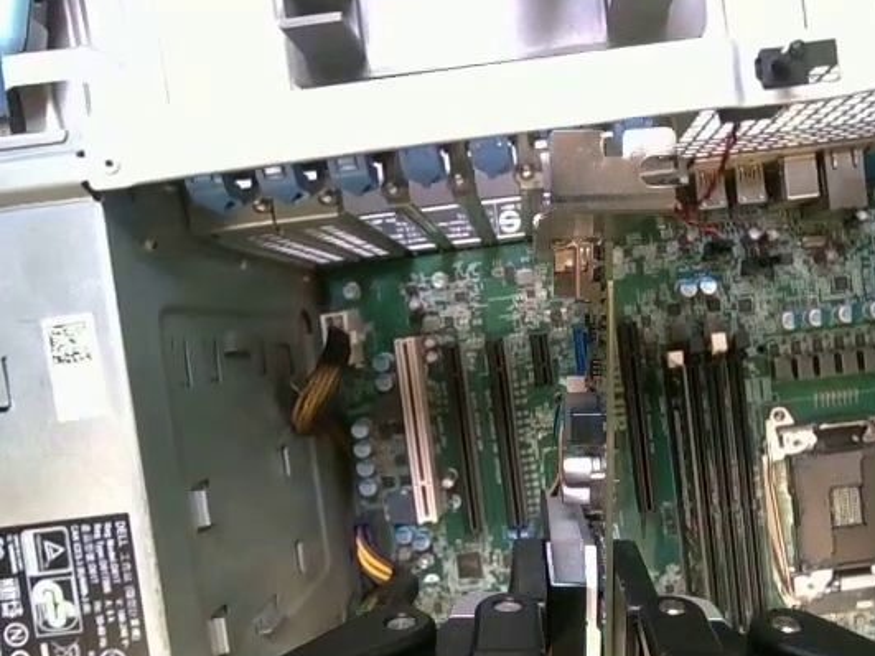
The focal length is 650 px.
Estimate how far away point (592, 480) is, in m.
0.15
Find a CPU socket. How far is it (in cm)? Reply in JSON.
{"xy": [851, 511], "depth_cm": 30.6}
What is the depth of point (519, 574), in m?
0.13
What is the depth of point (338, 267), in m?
0.31
